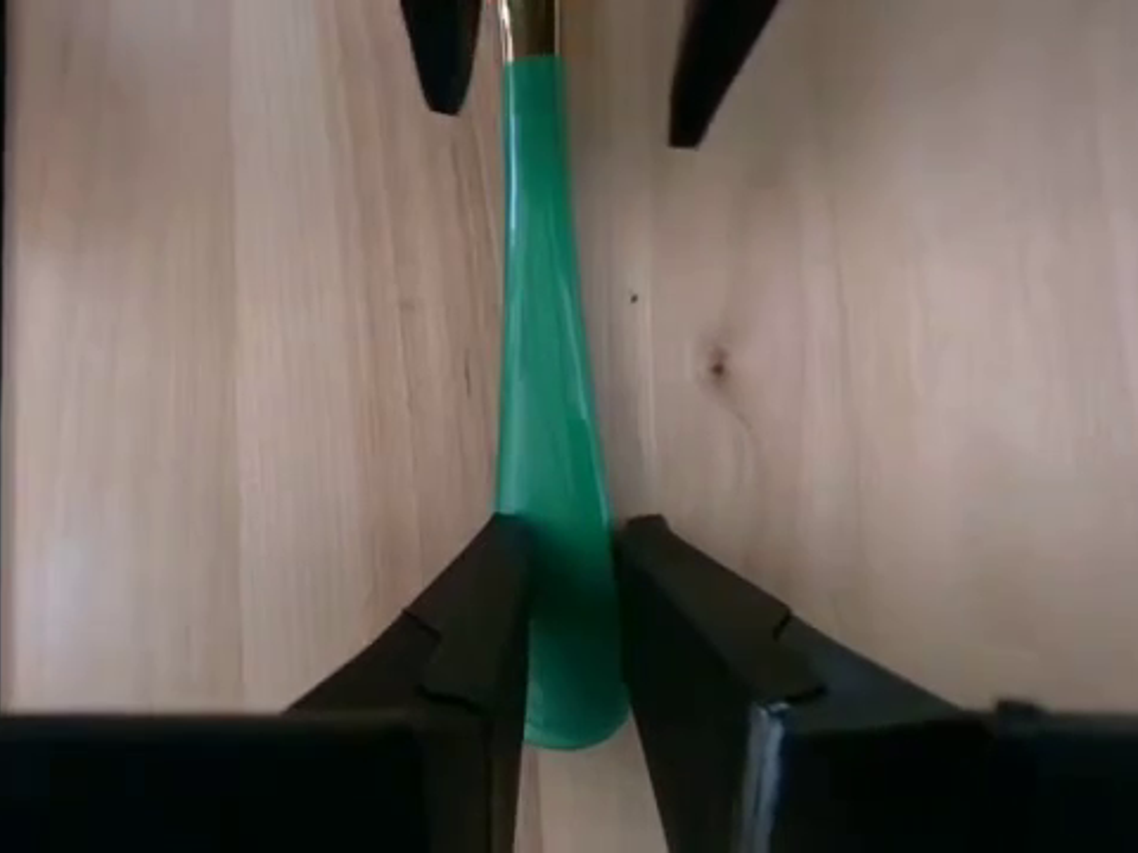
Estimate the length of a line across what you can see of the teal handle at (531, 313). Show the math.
Physical size ≈ 8.6 cm
Edges: (505, 70), (580, 748)
Size in pixels = √((580 − 505)² + (748 − 70)²) = 682 px
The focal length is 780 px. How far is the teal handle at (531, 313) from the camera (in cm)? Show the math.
Depth = focal length × physical size ÷ size in pixels = 780 × 8.6 ÷ 682 = 9.8 cm
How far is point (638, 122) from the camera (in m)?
0.098
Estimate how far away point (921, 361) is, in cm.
9.2
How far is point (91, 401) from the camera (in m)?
0.111
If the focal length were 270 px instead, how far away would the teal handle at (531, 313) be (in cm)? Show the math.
Depth = focal length × physical size ÷ size in pixels = 270 × 8.6 ÷ 682 = 3.4 cm
